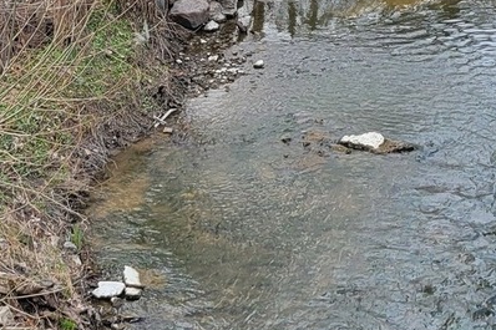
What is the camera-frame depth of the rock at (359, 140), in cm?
835.2
